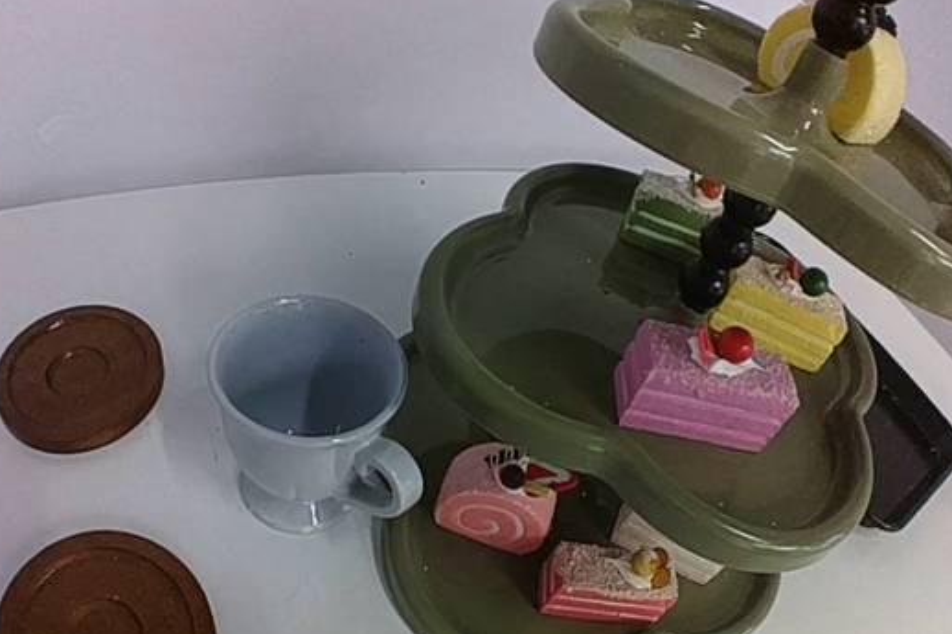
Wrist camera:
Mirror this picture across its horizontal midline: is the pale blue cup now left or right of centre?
Left.
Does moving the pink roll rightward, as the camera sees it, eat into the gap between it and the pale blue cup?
No.
